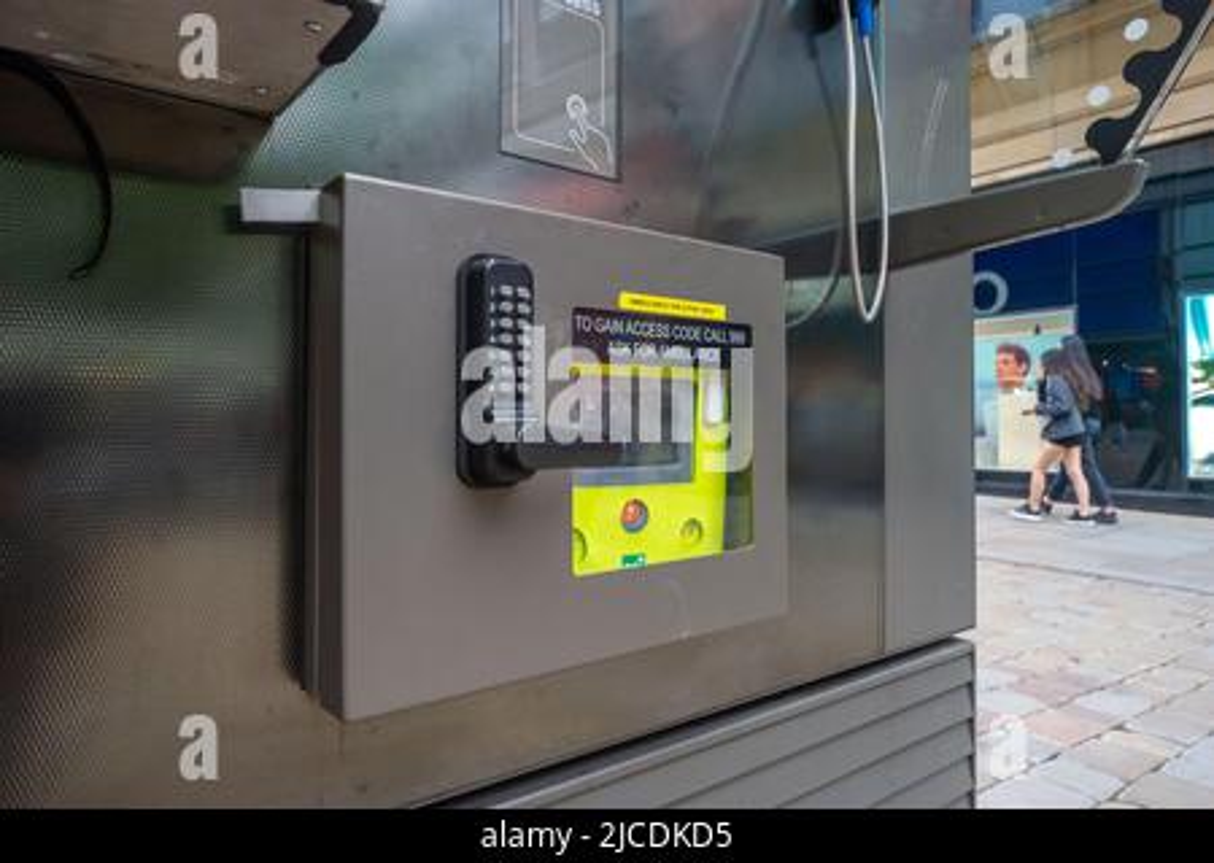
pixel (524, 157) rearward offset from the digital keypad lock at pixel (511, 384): 15.6 centimeters
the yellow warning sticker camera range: 102.3 centimeters
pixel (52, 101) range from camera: 84.0 centimeters
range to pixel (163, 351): 88.2 centimeters
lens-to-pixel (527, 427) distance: 91.1 centimeters
